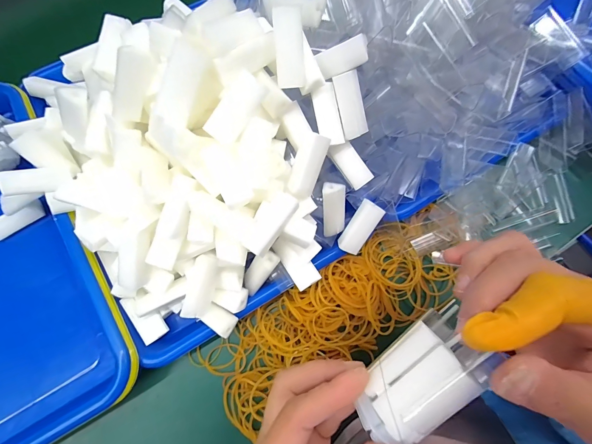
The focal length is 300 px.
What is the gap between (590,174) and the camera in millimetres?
311

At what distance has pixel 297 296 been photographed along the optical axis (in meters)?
0.26

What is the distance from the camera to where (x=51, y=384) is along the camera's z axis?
250 mm

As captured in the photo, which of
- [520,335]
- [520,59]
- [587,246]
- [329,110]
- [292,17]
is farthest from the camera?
[587,246]

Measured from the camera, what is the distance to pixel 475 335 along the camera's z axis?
12.8 centimetres

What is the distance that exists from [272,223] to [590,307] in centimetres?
16.3

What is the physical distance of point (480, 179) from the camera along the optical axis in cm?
28.3

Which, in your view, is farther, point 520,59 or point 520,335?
point 520,59

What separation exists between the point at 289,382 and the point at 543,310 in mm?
130

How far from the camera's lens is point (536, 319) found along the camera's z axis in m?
0.12

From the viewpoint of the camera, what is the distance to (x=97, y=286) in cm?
24.4

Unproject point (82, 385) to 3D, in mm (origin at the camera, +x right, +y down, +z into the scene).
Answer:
(-175, 134, 244)

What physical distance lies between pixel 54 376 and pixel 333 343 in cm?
23.9

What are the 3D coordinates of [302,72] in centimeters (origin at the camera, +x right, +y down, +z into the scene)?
(0.4, -9.9, 19.6)

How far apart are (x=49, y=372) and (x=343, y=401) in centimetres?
25.9

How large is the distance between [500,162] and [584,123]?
100mm

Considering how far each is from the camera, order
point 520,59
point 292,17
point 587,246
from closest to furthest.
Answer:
point 292,17 → point 520,59 → point 587,246

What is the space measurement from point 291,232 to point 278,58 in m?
0.12

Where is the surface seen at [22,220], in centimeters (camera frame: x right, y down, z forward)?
(-25.6, -0.2, 27.8)

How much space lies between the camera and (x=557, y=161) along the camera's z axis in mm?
305

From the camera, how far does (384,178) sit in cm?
28.0
